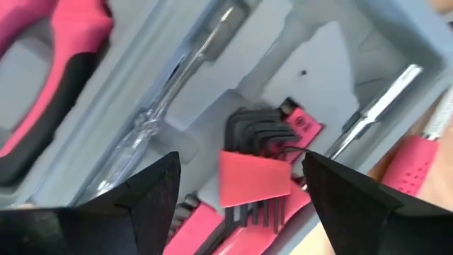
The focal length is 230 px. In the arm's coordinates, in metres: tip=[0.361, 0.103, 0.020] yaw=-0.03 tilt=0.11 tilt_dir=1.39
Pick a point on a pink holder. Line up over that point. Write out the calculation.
Pink holder: at (265, 170)
Going straight down, the gripper lands at: (246, 159)
Offset right in the picture ≈ 0.009 m
Offset up in the picture ≈ -0.005 m
Picture right, in the arm's axes = (cos(yaw), sin(yaw)) = (cos(-0.03), sin(-0.03)) = (1.000, -0.030)
Picture up, in the arm's axes = (-sin(yaw), cos(yaw)) = (0.030, 1.000)
Move = offset right × picture right + offset up × picture up = 0.009 × (1.000, -0.030) + (-0.005) × (0.030, 1.000) = (0.009, -0.005) m
Target = tip + move = (0.361, 0.103) + (0.009, -0.005) = (0.370, 0.098) m
Length of the move = √(0.009² + (-0.005)²) = 0.010 m
Lined up already (within 0.02 m)? 0.010 < 0.02, so yes
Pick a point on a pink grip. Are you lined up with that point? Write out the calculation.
Pink grip: at (417, 166)
Going straight down, the gripper lands at: (246, 159)
Offset right in the picture ≈ 0.113 m
Offset up in the picture ≈ -0.015 m
Picture right, in the arm's axes = (cos(yaw), sin(yaw)) = (cos(-0.03), sin(-0.03)) = (1.000, -0.030)
Picture up, in the arm's axes = (-sin(yaw), cos(yaw)) = (0.030, 1.000)
Move = offset right × picture right + offset up × picture up = 0.113 × (1.000, -0.030) + (-0.015) × (0.030, 1.000) = (0.113, -0.018) m
Target = tip + move = (0.361, 0.103) + (0.113, -0.018) = (0.474, 0.085) m
Length of the move = √(0.113² + (-0.018)²) = 0.114 m
Lined up (within 0.02 m)? 0.114 ≥ 0.02, so no
